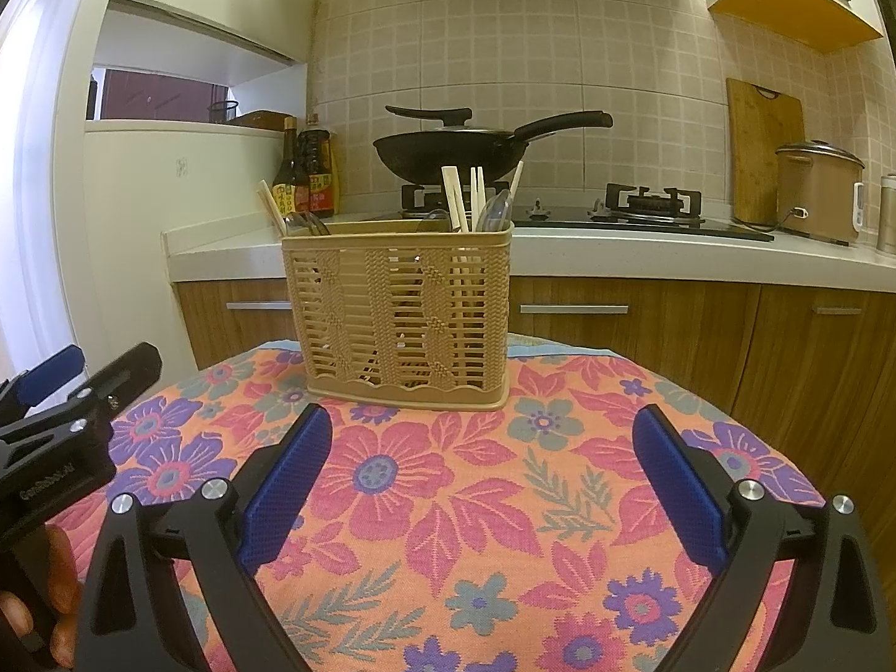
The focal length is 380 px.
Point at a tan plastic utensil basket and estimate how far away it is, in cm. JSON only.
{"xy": [399, 311], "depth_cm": 28.2}
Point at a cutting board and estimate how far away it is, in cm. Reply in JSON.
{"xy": [766, 119], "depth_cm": 82.1}
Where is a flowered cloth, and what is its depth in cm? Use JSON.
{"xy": [495, 559], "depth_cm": 17.1}
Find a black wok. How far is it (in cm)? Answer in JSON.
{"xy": [416, 155], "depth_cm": 63.9}
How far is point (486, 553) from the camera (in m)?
0.18
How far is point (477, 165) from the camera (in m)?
0.66
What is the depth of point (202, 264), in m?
0.51
